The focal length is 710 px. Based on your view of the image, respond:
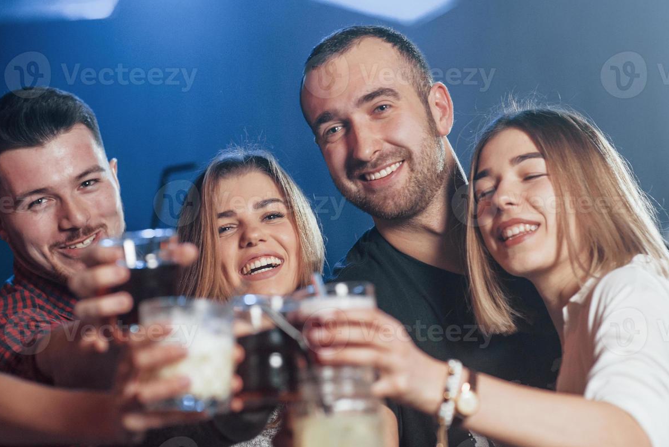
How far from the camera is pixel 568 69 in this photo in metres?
2.96

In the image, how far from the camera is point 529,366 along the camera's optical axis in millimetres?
2443

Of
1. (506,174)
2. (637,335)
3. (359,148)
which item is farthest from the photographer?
(359,148)

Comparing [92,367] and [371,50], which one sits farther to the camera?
[371,50]

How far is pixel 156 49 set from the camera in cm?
305

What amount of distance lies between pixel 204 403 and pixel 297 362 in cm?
18

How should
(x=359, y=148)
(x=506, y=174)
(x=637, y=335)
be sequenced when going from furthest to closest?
(x=359, y=148) → (x=506, y=174) → (x=637, y=335)

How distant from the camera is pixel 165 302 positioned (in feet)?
3.89

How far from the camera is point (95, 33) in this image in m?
3.06

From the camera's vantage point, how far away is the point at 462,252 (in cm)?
262

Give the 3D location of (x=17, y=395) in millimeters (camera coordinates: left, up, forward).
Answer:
(637, -345, 1458)

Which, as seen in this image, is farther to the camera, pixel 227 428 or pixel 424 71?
pixel 424 71

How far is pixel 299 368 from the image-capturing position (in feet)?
4.11

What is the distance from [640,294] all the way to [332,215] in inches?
53.9

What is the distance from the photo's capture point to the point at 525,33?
9.76 ft

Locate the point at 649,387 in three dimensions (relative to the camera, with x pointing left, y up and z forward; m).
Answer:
(-0.67, -0.35, 1.48)

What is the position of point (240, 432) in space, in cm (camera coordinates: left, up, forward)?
(22, -49, 166)

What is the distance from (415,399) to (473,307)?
48.4 inches

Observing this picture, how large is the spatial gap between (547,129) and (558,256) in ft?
1.35

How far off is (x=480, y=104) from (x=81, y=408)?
2020 mm

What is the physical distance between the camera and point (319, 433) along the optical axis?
47.0 inches

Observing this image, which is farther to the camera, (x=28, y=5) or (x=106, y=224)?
(x=28, y=5)

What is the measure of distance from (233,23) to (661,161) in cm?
191
